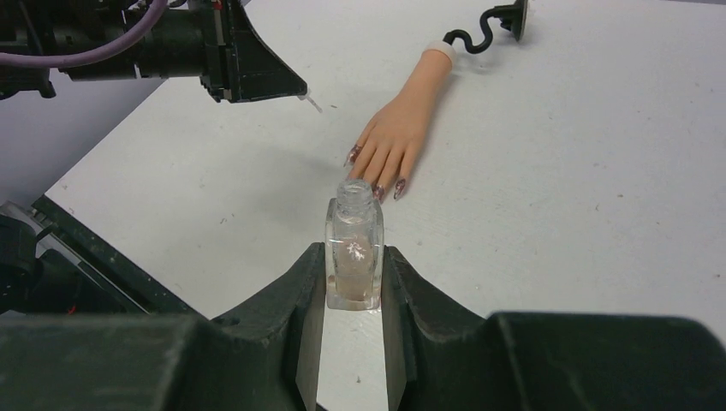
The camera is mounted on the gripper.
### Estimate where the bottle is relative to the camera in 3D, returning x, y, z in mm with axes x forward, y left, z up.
(124, 2, -6)

